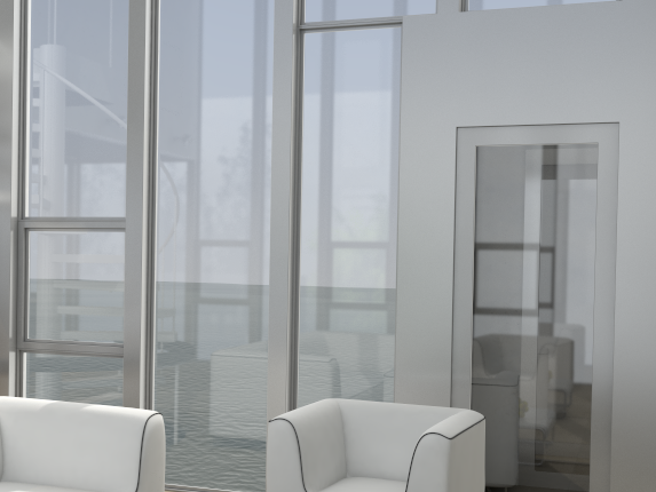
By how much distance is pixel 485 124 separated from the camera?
5382mm

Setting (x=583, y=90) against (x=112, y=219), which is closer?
(x=583, y=90)

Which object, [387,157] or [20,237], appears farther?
[20,237]

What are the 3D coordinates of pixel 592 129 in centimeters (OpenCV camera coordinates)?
(132, -58, 525)

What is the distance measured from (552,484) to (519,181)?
5.14 ft

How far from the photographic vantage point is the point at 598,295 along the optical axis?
523 centimetres

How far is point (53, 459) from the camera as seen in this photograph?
4.39 m

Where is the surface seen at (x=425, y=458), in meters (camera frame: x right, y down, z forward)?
(0.39, 0.86, 4.14)

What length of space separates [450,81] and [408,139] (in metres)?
0.37

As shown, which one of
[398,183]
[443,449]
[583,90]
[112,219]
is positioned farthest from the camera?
[112,219]

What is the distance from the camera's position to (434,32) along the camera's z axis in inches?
215

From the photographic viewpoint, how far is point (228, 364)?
588cm

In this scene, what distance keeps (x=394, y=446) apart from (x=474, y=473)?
407mm

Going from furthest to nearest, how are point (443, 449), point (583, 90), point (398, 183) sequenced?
point (398, 183)
point (583, 90)
point (443, 449)

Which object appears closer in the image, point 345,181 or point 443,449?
point 443,449

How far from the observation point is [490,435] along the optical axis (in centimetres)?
537

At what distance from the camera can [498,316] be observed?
538cm

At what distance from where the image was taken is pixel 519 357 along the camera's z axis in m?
5.34

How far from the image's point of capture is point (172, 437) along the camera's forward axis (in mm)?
5977

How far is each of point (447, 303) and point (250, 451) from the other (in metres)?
1.45

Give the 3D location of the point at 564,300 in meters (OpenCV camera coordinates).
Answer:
(1.20, 0.28, 5.28)

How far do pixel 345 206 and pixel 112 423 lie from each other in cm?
196

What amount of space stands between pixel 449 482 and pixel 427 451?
15cm
